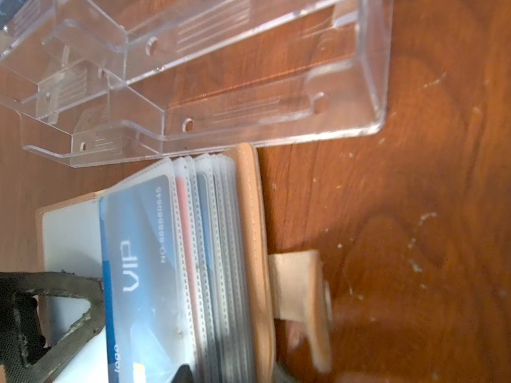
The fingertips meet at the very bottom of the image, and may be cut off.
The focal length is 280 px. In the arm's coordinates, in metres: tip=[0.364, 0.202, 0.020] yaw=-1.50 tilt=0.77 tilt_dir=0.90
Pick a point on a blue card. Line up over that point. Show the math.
Blue card: pixel (137, 280)
Going straight down, the gripper lands at: (237, 381)
Gap right in the picture ≈ -0.032 m
Gap up in the picture ≈ 0.030 m
Picture right, in the arm's axes = (cos(yaw), sin(yaw)) = (cos(-1.50), sin(-1.50)) = (0.071, -0.997)
Picture up, in the arm's axes = (-sin(yaw), cos(yaw)) = (0.997, 0.071)
Move = gap right × picture right + gap up × picture up = -0.032 × (0.071, -0.997) + 0.030 × (0.997, 0.071) = (0.028, 0.034) m
Goal = tip + move = (0.364, 0.202) + (0.028, 0.034) = (0.392, 0.236) m
Length of the move = √(0.028² + 0.034²) = 0.044 m
Lined up already (within 0.02 m)? 0.044 ≥ 0.02, so no
